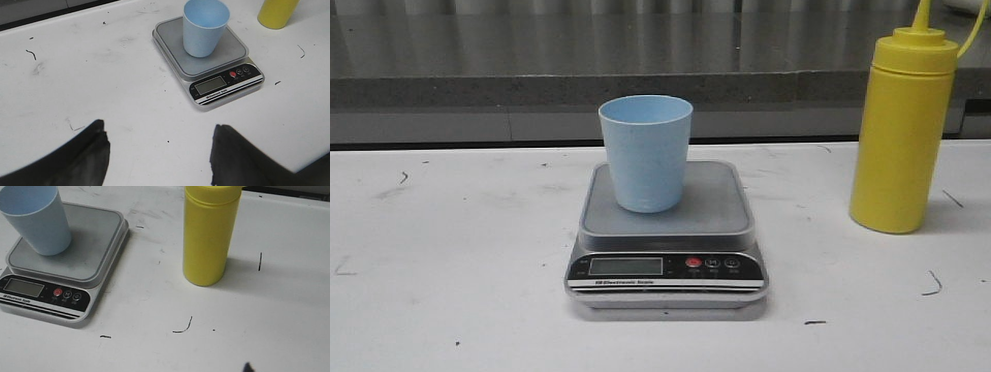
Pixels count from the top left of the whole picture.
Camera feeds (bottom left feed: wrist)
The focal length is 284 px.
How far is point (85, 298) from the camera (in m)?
0.396
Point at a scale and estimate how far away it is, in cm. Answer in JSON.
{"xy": [63, 267], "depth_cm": 40.4}
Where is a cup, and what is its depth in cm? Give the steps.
Position in the image: (36, 221)
Edge pixels: (12, 225), (64, 210)
Span in pixels = √((64 - 12)² + (225 - 210)²) = 54 px
Physical span ≈ 6.6 cm
Depth = focal length × physical span / span in pixels = 284 × 6.6 / 54 = 34.7 cm
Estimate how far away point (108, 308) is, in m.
0.411
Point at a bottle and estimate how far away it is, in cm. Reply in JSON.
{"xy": [207, 234], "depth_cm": 33.8}
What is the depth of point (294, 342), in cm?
38.0
